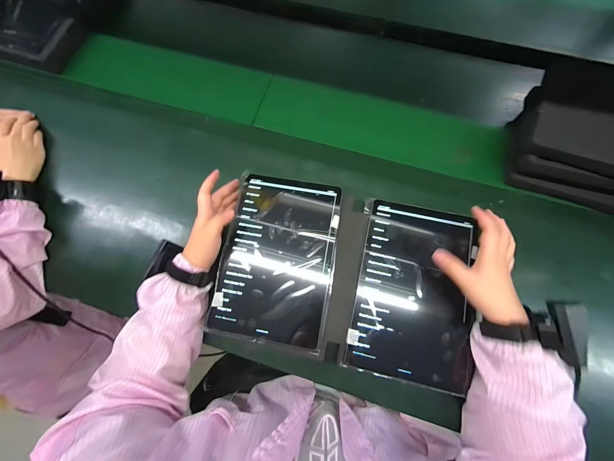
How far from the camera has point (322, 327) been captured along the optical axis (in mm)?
385

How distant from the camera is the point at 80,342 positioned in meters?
0.619

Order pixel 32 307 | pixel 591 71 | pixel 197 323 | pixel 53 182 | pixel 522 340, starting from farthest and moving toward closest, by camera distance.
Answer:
pixel 591 71, pixel 53 182, pixel 32 307, pixel 197 323, pixel 522 340

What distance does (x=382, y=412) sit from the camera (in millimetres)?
361

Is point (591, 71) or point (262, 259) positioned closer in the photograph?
point (262, 259)

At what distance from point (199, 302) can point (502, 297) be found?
1.353 feet

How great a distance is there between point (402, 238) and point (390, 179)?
113 millimetres

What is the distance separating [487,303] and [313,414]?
271 mm

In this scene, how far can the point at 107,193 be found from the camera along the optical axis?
47.9 cm

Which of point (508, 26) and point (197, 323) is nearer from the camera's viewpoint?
point (197, 323)

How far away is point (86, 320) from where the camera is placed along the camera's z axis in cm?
62.7

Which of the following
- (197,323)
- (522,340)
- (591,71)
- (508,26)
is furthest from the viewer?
(508,26)

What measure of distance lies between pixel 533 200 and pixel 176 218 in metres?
0.618

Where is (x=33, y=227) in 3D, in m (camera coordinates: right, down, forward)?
(-0.454, -0.005, 0.436)

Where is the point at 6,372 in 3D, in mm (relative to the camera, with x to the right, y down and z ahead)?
(-617, 291, 540)

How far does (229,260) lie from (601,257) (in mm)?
589

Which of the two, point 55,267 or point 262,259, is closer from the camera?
point 262,259

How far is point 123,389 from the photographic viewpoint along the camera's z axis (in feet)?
1.048

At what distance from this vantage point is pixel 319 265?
0.405 m

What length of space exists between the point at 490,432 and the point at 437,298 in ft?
0.531

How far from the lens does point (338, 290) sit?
0.396m

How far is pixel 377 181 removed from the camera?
1.510 ft

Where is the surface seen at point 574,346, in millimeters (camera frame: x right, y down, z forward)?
(297, 128, 291)
